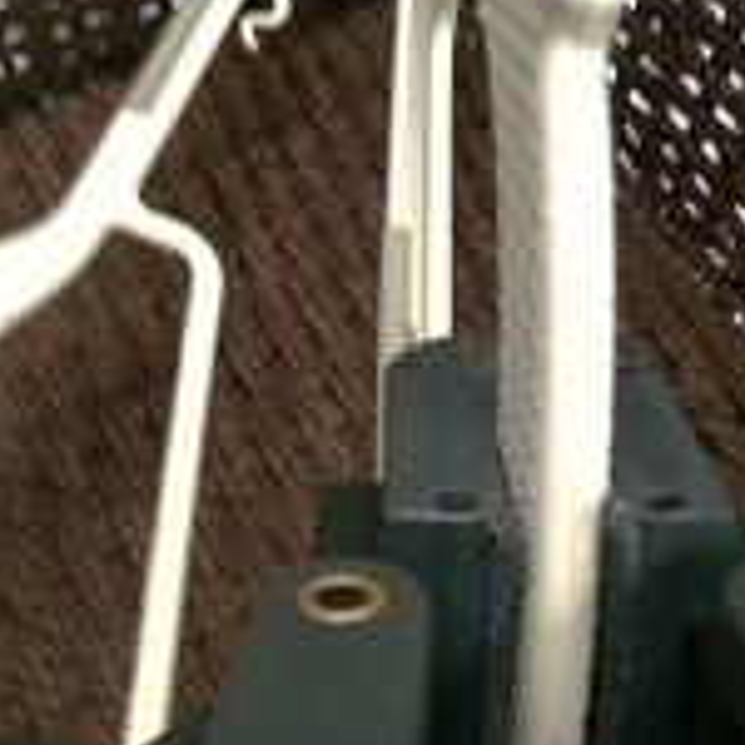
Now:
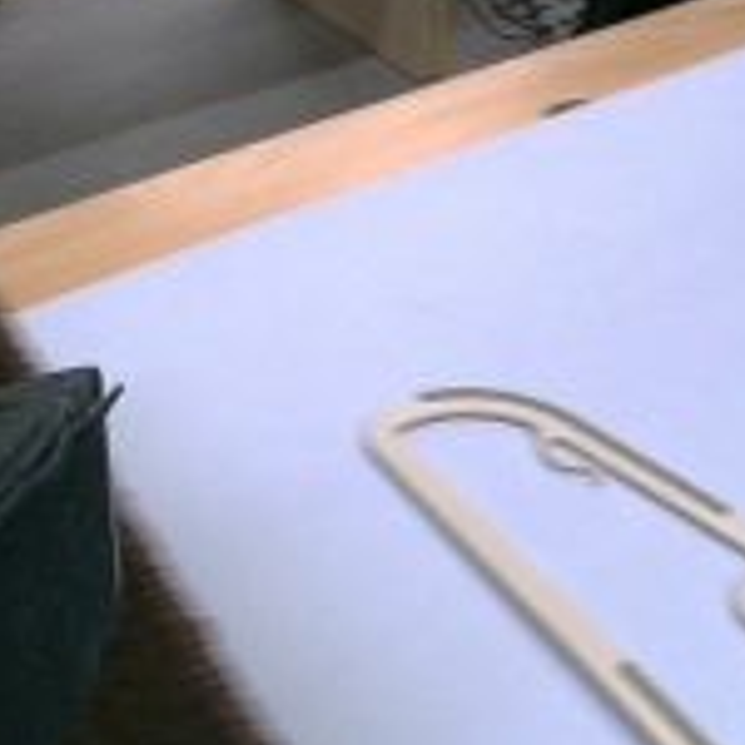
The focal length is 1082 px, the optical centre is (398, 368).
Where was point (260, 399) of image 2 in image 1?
out of view
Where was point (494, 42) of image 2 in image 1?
out of view
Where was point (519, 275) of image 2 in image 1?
out of view
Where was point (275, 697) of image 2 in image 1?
out of view
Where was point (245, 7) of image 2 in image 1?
out of view
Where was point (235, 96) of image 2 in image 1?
out of view
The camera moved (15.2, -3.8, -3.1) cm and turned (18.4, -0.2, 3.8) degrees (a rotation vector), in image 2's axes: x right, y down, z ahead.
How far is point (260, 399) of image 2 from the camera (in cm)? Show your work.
Match in image 1: out of view, so can't triangulate
Estimated depth ≈ 41.5 cm
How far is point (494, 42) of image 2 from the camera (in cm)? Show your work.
Match in image 1: out of view, so can't triangulate
Estimated depth ≈ 194.2 cm
